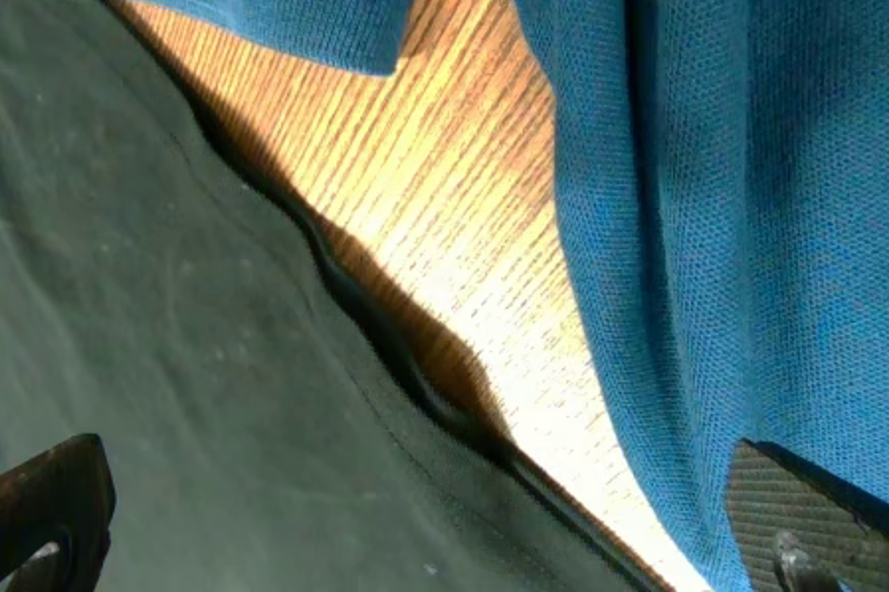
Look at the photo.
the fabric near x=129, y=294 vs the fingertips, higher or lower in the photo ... higher
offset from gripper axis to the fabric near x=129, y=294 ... 10.8 cm left, then 4.2 cm down
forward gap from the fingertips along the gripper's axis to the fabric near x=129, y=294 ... 12.5 cm
